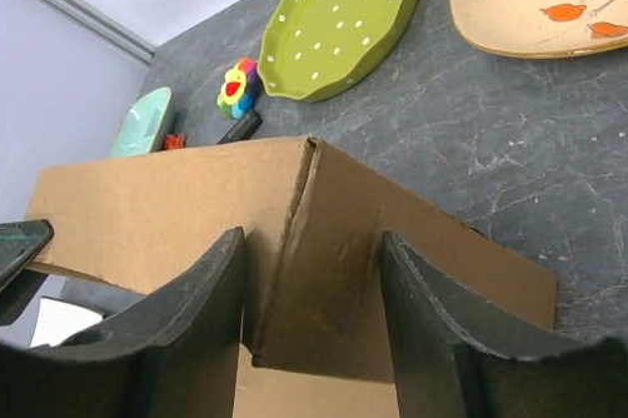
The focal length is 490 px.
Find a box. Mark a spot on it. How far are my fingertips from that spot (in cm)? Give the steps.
Where the fingertips would meet: at (317, 242), depth ≈ 14.9 cm
Box: at (135, 219), depth ≈ 20.1 cm
Forward = object depth - fingertip depth = 20.1 - 14.9 = 5.2 cm
Right of the fingertips ≈ -7.6 cm
Down from the fingertips ≈ -0.2 cm
Total distance = √(forward² + right² + down²) = √(5.2² + (-7.6)² + (-0.2)²) = 9.2 cm
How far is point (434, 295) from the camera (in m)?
0.09
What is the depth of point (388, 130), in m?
0.38
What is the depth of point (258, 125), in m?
0.50
